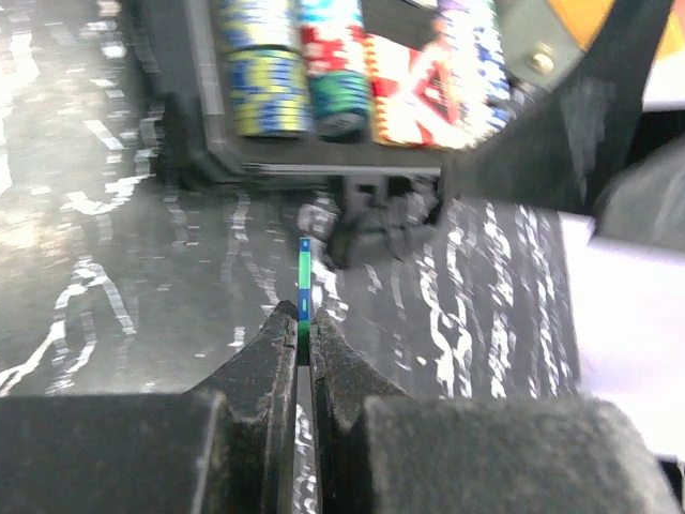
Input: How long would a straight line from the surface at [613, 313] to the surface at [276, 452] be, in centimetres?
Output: 77 cm
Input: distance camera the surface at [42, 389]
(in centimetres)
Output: 18 cm
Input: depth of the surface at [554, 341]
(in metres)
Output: 0.63 m
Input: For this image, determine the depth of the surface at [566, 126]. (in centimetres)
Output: 18 cm
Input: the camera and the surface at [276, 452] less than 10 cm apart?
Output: yes
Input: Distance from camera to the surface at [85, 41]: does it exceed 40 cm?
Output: no
